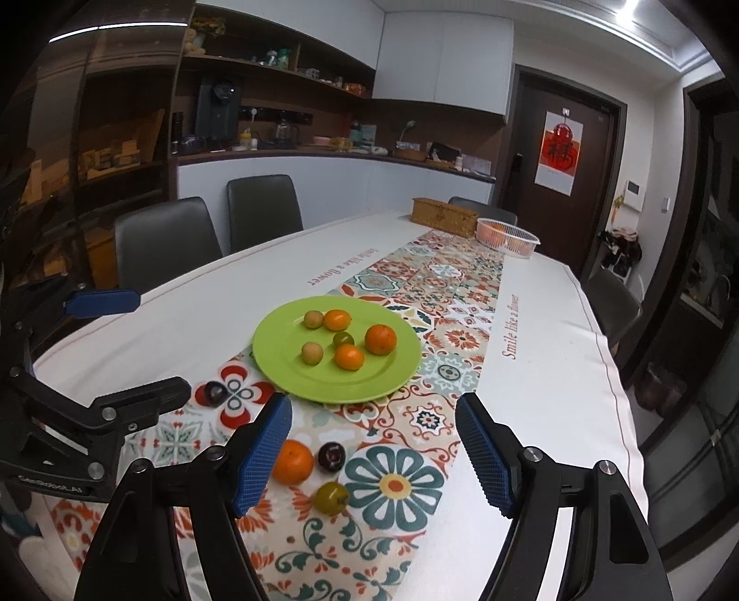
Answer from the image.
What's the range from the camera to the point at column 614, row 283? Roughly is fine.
It's about 61 cm away.

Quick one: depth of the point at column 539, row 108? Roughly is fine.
155 cm or so.

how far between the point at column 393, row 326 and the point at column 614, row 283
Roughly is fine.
~71 cm

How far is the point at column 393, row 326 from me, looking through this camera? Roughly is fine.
It's about 41 cm away.

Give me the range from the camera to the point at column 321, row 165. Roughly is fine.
144 cm, roughly.

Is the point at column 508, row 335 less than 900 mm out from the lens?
Yes

